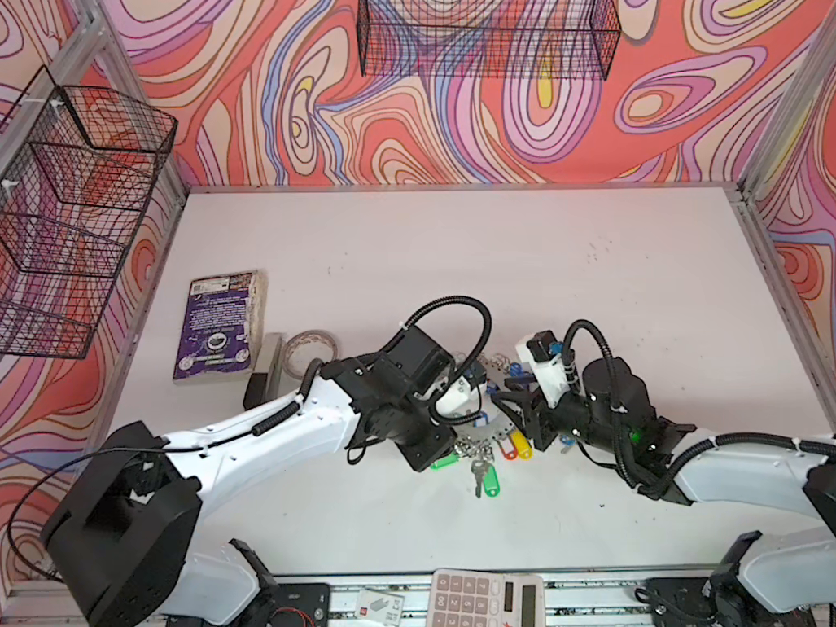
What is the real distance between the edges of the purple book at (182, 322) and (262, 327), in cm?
14.0
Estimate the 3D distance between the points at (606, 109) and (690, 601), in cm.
82.2
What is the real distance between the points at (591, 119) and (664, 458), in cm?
71.2
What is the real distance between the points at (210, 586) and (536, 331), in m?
0.455
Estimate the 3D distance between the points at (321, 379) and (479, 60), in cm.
69.9
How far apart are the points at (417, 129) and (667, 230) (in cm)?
53.7
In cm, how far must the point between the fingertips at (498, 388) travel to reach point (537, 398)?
9.8
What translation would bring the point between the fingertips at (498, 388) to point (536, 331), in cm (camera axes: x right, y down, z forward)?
4.2, -9.4, -7.7
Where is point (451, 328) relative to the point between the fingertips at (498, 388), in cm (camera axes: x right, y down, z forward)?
-6.9, -10.5, -13.2
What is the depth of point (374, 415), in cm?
60.1
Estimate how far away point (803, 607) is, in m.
0.588
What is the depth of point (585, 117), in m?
1.171
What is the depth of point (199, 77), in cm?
108.0
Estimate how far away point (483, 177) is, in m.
1.270
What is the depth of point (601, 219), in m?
1.237
